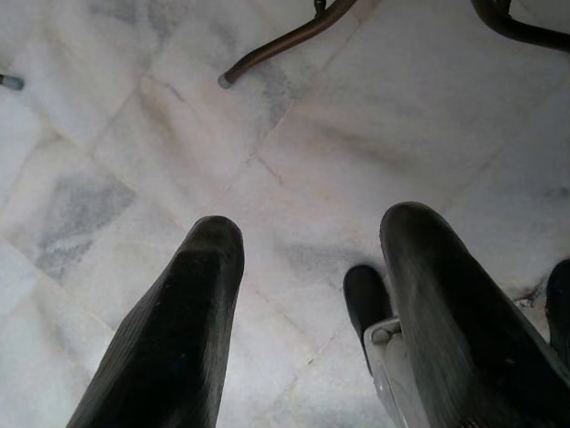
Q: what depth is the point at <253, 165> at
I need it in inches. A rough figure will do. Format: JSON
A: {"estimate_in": 27}
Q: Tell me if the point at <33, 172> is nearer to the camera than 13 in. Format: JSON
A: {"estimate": false}
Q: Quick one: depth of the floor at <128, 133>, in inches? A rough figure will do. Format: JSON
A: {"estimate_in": 29}
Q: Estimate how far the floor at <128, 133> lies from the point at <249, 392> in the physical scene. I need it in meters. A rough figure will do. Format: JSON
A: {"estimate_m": 0.55}
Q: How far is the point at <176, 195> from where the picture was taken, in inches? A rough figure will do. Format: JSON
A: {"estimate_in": 28}
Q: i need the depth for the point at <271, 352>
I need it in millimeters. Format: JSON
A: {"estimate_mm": 679}
